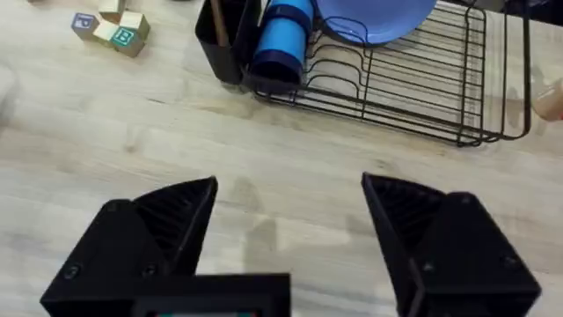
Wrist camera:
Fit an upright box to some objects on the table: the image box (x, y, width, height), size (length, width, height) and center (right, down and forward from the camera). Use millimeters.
1. wooden letter block: [112, 27, 32, 30]; [34, 32, 31]; [-241, -180, 509] mm
2. wooden letter block: [71, 13, 28, 28]; [35, 30, 32]; [-306, -206, 512] mm
3. wooden letter block: [93, 20, 27, 29]; [35, 34, 30]; [-271, -191, 511] mm
4. wooden letter block: [120, 11, 30, 30]; [35, 31, 31]; [-235, -211, 518] mm

